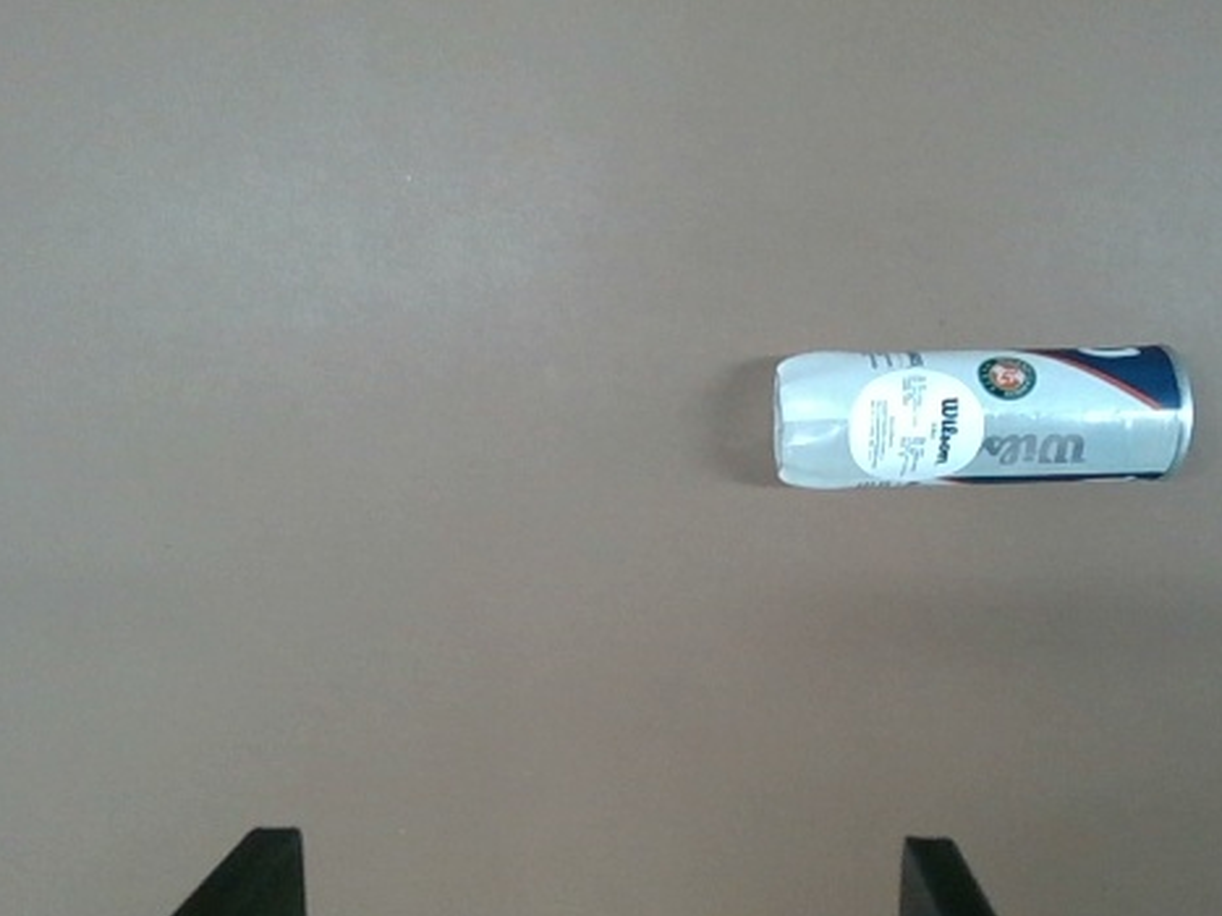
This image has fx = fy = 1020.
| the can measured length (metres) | 0.214 |
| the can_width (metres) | 0.069 |
